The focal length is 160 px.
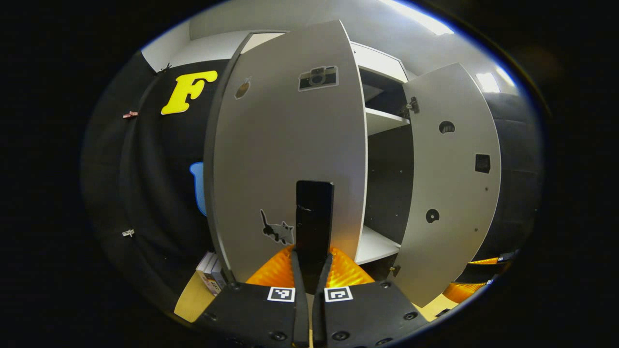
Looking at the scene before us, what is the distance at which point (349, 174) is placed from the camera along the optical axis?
0.126 meters

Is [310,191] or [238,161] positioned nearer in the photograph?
[310,191]

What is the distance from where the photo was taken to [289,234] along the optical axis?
142 millimetres

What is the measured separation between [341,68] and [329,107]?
64 millimetres

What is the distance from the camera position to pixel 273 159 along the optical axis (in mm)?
140

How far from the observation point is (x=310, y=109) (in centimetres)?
13.3

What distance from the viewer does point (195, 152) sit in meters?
0.459

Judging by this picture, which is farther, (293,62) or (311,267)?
(293,62)

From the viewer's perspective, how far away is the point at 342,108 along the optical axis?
128mm

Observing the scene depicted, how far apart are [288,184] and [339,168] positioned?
48 mm

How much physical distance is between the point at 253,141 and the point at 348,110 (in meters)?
0.098

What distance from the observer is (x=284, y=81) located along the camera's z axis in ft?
0.456

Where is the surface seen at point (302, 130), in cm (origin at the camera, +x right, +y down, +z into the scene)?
(-0.5, -4.6, 13.4)

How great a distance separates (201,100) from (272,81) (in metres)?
0.554

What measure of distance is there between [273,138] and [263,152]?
0.018 metres

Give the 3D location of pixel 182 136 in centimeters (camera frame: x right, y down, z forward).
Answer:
(-48.8, -17.3, 43.4)

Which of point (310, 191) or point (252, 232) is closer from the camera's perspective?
point (310, 191)

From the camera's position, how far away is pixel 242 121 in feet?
0.483

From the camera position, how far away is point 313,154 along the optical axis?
132 mm

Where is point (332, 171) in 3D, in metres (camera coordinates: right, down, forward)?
(0.021, -0.004, 0.130)
